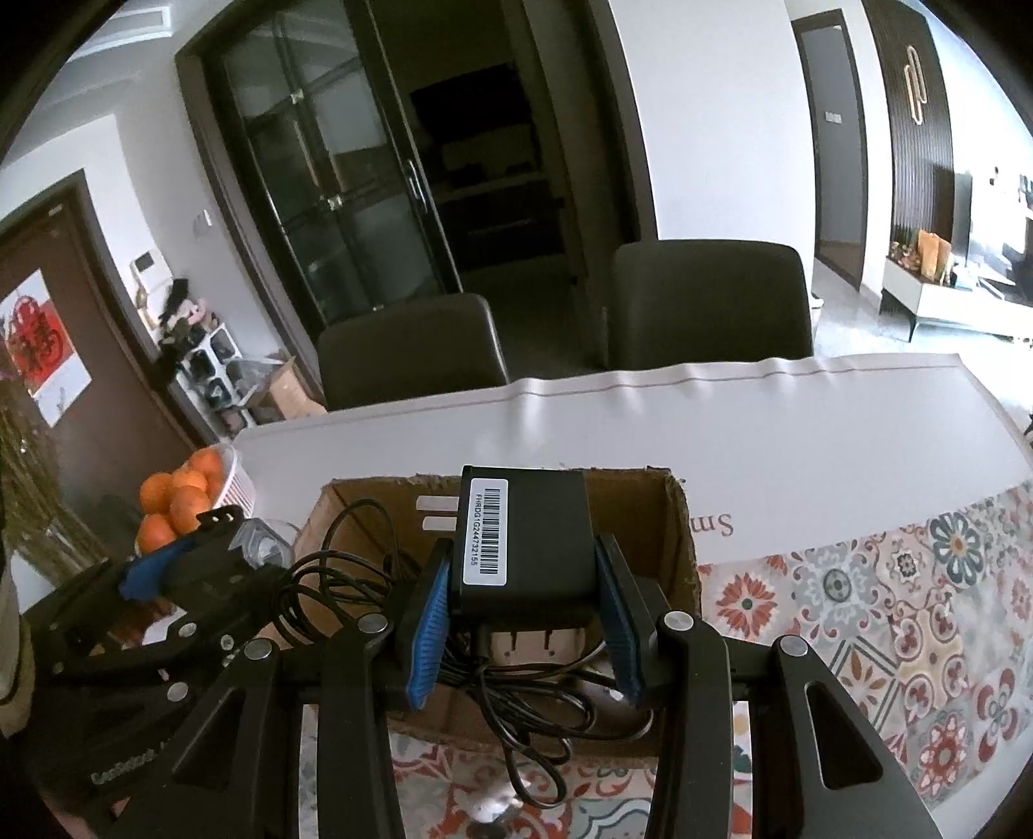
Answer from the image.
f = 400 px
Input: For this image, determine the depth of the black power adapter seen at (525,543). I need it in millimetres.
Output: It's roughly 110 millimetres from the lens.
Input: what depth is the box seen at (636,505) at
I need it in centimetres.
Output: Roughly 22.0 centimetres from the viewpoint.
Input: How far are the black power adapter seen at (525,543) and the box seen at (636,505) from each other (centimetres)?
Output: Looks like 12.7 centimetres.
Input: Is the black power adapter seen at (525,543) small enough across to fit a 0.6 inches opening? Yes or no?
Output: no
